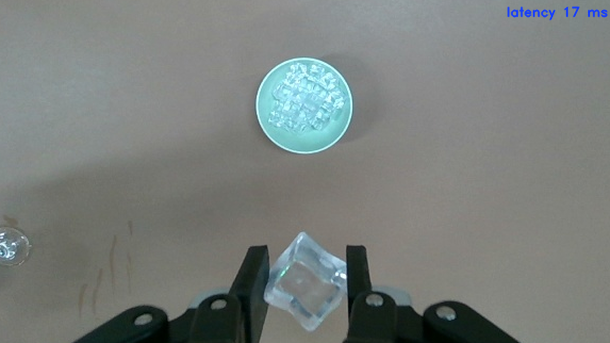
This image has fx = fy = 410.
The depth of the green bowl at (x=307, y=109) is 60.2 cm.
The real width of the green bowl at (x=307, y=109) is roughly 13.6 cm.
